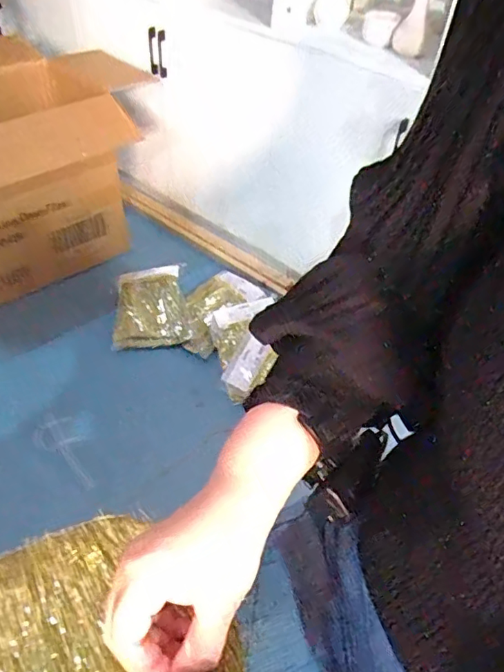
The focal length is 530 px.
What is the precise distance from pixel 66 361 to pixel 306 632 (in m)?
1.06

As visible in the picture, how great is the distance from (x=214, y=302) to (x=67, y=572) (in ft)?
3.58

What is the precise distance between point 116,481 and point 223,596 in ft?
2.64

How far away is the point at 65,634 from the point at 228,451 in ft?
0.50

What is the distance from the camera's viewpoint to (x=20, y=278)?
1.48 meters

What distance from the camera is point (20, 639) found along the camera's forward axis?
296 mm

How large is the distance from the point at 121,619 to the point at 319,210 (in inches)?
47.31

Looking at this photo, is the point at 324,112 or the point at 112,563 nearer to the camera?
the point at 112,563

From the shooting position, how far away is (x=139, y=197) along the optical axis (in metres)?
1.61

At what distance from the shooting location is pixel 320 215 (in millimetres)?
1357

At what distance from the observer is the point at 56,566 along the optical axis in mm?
342

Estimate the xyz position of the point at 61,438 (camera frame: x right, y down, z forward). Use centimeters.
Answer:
(-41.4, 22.3, 110.1)

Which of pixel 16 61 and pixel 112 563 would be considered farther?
pixel 16 61

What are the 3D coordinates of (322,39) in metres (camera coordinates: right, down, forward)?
(0.167, -0.709, 1.408)

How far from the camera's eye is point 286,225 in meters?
1.41

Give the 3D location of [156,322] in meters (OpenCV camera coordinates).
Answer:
(-0.249, -0.030, 1.364)

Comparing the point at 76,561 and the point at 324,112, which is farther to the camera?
the point at 324,112

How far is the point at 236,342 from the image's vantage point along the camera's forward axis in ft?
4.17

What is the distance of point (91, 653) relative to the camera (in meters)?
0.29

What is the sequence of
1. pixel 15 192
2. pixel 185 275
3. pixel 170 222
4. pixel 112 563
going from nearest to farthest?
pixel 112 563, pixel 15 192, pixel 185 275, pixel 170 222

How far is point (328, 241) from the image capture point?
53.66 inches

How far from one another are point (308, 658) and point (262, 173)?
4.151 feet

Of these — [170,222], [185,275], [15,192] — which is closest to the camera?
[15,192]
